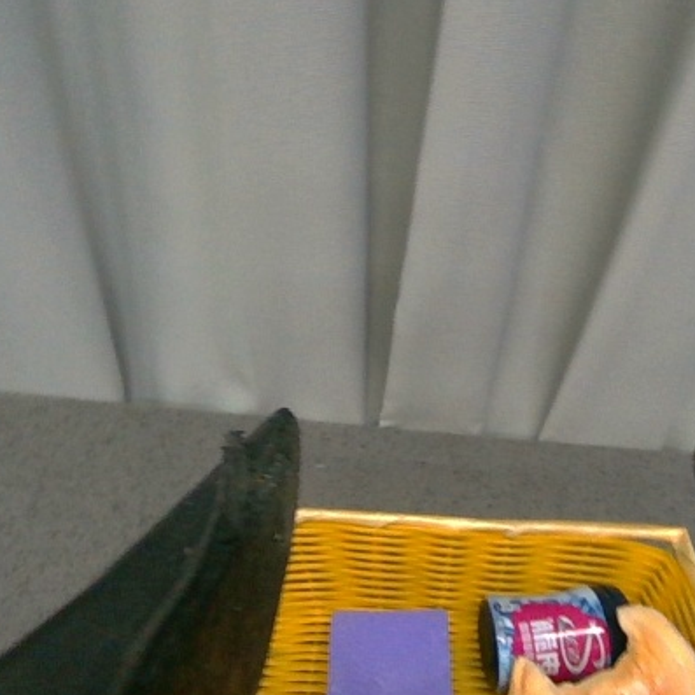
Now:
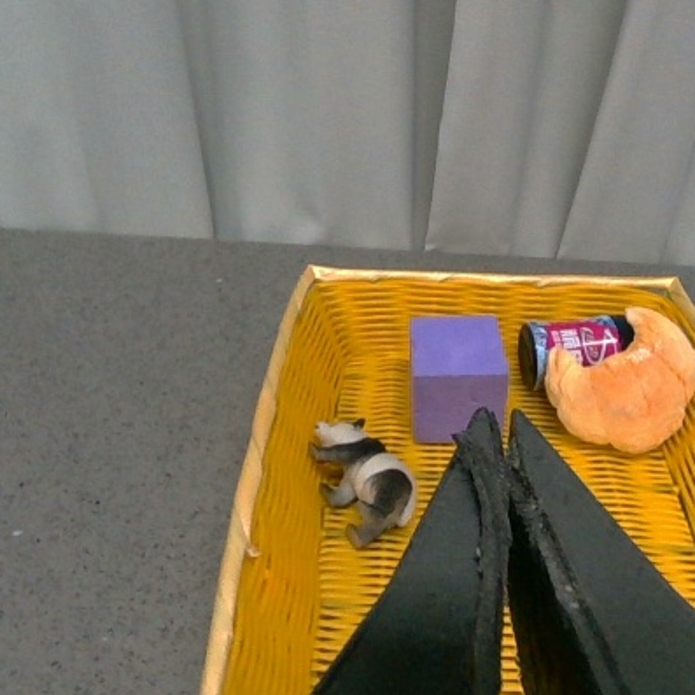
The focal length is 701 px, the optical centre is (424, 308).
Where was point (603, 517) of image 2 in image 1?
on the gripper
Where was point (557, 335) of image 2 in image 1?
[527, 628]
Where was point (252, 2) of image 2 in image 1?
[160, 147]
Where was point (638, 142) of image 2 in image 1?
[643, 330]
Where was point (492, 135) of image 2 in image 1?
[462, 316]
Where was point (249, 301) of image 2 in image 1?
[150, 510]
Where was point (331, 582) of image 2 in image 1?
out of view
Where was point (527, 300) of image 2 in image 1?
[494, 552]
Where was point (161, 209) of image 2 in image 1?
[56, 370]
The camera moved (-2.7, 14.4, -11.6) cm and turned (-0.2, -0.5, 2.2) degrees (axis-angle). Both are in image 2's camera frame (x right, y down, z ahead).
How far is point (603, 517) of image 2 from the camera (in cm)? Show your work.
Same point in image 1: it moves with the camera, so can't triangulate
Depth by eye ≈ 7.7 cm
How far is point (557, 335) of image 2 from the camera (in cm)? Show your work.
Same point in image 1: (527, 628)
Lens distortion: small
Without the rotation = (527, 628) rotated by (0.2, 0.5, -2.2) degrees = (545, 621)
Shift in y = 621 - 335 = 286 px
Pixels from centre = 621 - 308 = 313 px
Depth = (focal length × move down - pixels from centre × move ahead) / shift = (701 × 14.4 - 313 × (-11.6)) / 286 = (10094.4 - (-3630.8)) / 286 = 13725.2 / 286 = 48.0 cm
